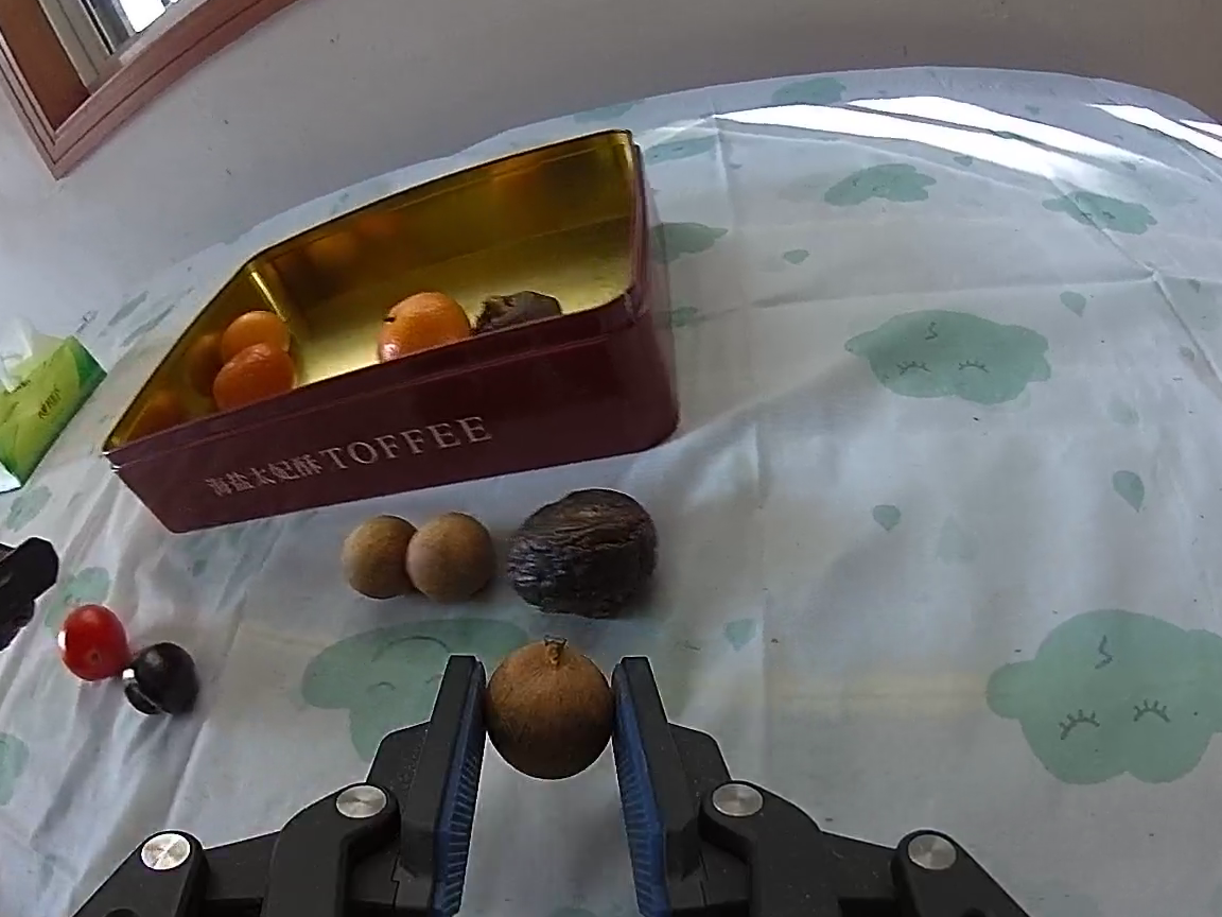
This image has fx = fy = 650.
Cropping steadily from the left border, which object starts losing pixels first: the small round brown fruit near (548, 710) or the tomato near (91, 641)? -> the tomato
If the small round brown fruit near (548, 710) were moved to exactly where the tomato near (91, 641) is, would it look bigger in the photo? -> no
Name the side of the tomato near (91, 641) where the small round brown fruit near (548, 710) is, left or right. -> right
If someone said the tomato near (91, 641) is farther from the camera than the small round brown fruit near (548, 710), would they be right or wrong? -> right
